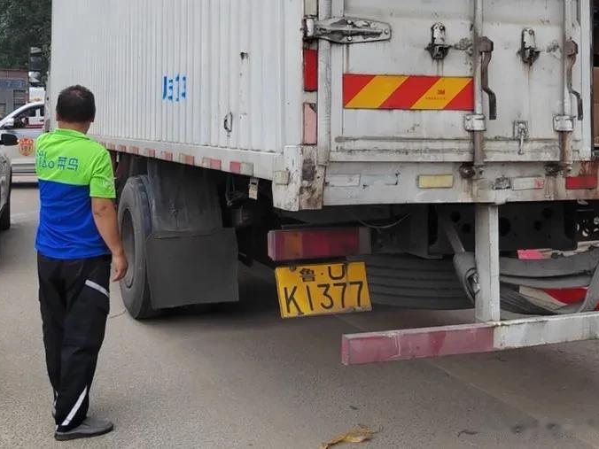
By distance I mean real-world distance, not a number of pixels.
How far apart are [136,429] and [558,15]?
3094 millimetres

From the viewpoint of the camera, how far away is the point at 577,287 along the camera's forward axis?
3.76 meters

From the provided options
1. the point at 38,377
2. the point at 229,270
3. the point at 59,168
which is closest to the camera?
the point at 59,168

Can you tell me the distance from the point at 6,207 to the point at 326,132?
8859mm

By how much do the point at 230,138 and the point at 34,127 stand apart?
14.2 metres

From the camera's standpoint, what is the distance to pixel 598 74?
4223 mm

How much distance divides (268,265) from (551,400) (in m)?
2.41

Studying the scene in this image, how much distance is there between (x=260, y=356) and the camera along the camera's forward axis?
5.49 m

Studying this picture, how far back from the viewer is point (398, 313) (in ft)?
21.8

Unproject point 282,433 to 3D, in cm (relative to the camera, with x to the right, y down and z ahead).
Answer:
(-9, 115, 411)

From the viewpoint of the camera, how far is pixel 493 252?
11.6 feet

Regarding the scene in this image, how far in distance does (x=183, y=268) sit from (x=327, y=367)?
1415 millimetres

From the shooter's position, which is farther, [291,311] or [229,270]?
[229,270]

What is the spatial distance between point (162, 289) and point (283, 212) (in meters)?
1.89

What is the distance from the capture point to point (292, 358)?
546 cm

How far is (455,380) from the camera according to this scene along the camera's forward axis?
499cm

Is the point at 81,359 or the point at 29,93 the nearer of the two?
the point at 81,359

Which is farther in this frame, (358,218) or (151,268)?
(151,268)

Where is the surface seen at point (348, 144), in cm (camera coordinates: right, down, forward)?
(21, -34, 323)

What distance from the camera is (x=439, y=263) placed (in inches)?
168

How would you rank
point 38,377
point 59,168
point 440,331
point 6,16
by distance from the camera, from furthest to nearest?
point 6,16 > point 38,377 > point 59,168 > point 440,331

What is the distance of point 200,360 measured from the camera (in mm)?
5380

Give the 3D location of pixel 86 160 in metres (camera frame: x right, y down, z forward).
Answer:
(-1.11, -0.33, 3.91)
